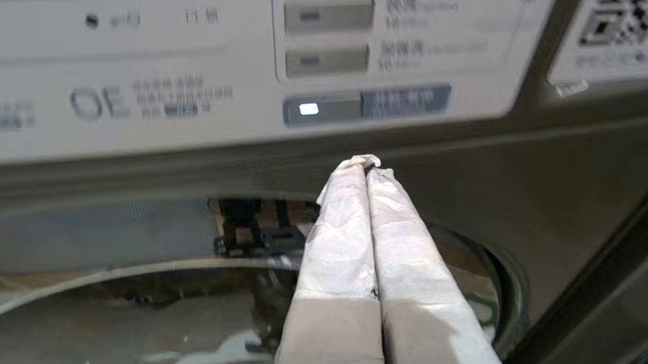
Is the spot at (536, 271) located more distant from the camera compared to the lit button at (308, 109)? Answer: yes
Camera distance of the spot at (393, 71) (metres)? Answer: Estimated at 0.142 m.
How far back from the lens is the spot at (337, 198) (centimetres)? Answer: Maybe 10.9 cm.
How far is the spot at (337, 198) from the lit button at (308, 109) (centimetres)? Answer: Roughly 4.7 cm.
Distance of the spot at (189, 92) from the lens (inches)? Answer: 5.2 in or so.
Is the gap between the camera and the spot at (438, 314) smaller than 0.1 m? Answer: yes
